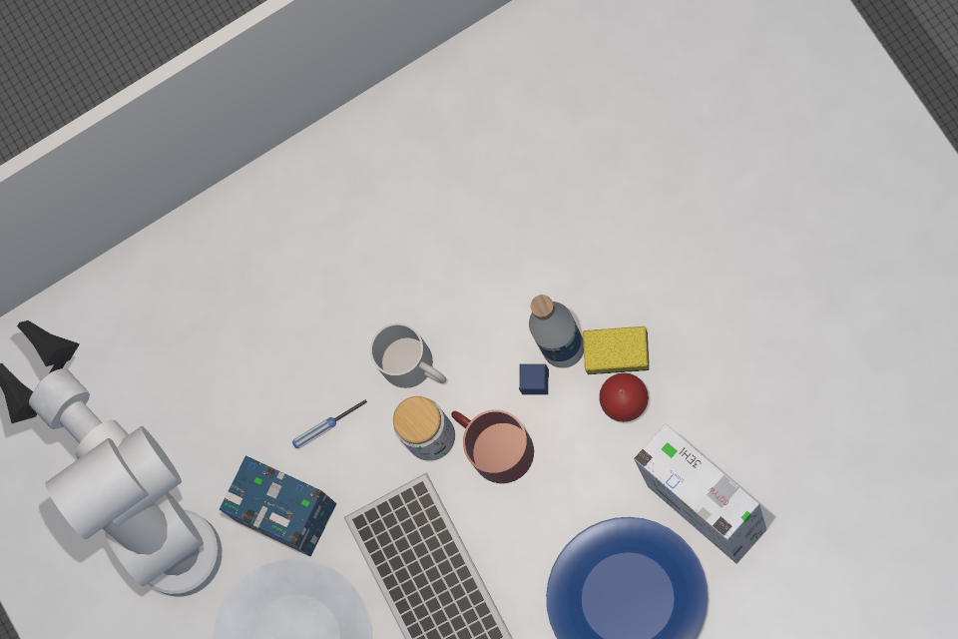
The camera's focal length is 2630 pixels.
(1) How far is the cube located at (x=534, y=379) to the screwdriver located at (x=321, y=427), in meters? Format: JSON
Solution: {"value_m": 0.31}
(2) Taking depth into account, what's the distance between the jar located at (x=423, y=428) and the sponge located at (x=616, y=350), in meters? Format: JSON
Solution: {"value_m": 0.29}
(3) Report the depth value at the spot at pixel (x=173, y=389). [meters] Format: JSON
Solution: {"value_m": 3.73}
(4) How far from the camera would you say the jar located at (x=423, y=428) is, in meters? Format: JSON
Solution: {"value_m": 3.54}
